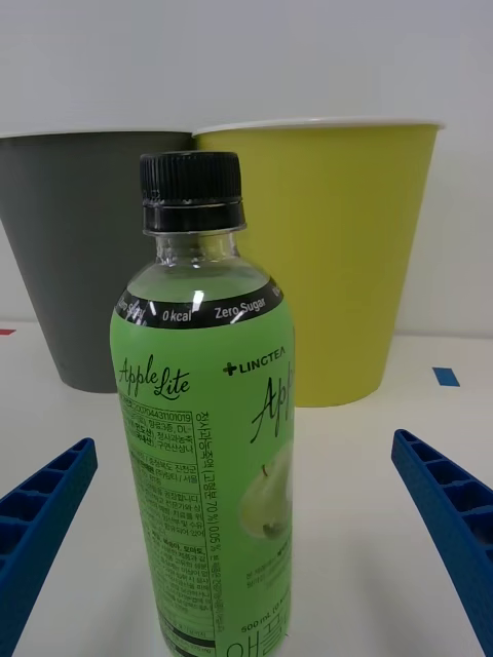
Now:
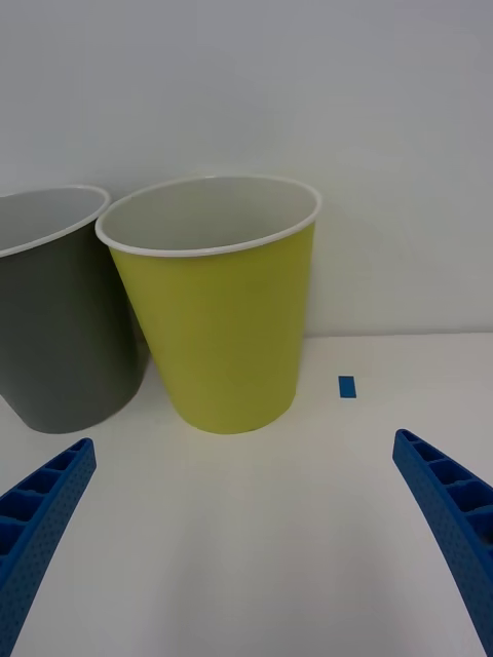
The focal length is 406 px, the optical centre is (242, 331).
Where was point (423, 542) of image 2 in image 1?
out of view
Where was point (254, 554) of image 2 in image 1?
[356, 531]
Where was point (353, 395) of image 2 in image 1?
[455, 384]
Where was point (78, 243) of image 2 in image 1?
[168, 148]
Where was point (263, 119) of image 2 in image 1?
[363, 73]
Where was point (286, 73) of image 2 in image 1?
[392, 24]
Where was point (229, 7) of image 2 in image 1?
out of view
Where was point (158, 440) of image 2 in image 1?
hidden
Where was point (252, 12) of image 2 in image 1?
out of view
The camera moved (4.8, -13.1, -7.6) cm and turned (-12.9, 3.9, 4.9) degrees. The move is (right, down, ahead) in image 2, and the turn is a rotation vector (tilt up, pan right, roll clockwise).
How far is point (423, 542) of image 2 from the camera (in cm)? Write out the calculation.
In image 1: out of view, so can't triangulate
Depth by eye: about 33.4 cm
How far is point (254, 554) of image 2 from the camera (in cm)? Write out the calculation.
In image 1: (356, 531)
Lens distortion: small
With the camera's turn undone = (356, 531) rotated by (12.9, -3.9, -4.9) degrees = (331, 417)
Disparity in y = 417 - 554 = -137 px
Pixels from centre = 417 - 331 = 86 px
Depth = (focal length * move down - pixels from centre * move ahead) / disparity = (406 * (-13.1) - 86 * (-7.6)) / (-137) = (-5318.6 - (-653.6)) / (-137) = -4665 / (-137) = 34.1 cm
